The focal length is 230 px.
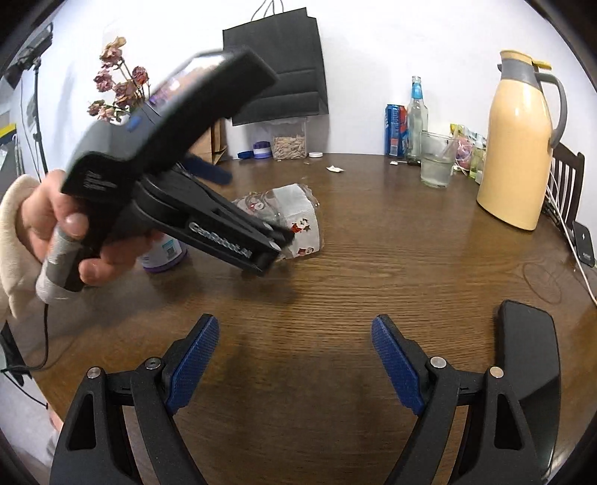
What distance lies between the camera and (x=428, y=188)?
1.253 feet

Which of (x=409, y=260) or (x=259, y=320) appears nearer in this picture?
(x=259, y=320)

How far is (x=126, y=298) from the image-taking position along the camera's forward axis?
0.647 ft

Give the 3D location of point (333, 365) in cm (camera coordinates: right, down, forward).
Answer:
(2.5, 7.3, 13.5)

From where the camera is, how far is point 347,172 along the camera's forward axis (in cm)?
47.0

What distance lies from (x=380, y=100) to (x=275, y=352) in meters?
0.705

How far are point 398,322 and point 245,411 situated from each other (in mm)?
125

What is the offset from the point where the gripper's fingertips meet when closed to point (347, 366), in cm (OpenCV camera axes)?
(3.3, 3.7, 0.4)

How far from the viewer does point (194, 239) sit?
0.108m

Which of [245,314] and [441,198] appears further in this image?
[441,198]

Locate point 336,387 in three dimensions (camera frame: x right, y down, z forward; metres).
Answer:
(0.026, 0.082, 0.122)

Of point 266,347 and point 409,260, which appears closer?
point 266,347

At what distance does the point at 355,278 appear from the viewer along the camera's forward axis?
20.2 centimetres

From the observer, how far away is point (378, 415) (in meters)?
0.102

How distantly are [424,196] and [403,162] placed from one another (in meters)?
0.255

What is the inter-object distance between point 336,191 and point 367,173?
0.451ft

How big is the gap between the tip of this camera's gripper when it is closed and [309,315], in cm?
4.6

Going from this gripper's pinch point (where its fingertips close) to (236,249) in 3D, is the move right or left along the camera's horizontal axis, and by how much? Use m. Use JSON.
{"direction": "left", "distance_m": 0.034}

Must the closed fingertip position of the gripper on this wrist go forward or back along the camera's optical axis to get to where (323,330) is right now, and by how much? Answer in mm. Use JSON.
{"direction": "forward", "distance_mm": 30}

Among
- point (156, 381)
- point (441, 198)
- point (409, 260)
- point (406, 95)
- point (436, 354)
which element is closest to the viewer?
point (156, 381)

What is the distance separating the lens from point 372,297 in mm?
180

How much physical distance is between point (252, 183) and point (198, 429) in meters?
0.436

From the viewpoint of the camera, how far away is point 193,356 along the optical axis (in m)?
0.081

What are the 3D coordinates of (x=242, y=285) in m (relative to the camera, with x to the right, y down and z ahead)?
(-0.049, 0.030, 0.206)

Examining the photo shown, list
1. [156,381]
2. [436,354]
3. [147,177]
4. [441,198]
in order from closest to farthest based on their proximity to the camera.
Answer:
[156,381] → [147,177] → [436,354] → [441,198]

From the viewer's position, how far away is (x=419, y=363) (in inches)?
2.80

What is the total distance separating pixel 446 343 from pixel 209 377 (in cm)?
17.0
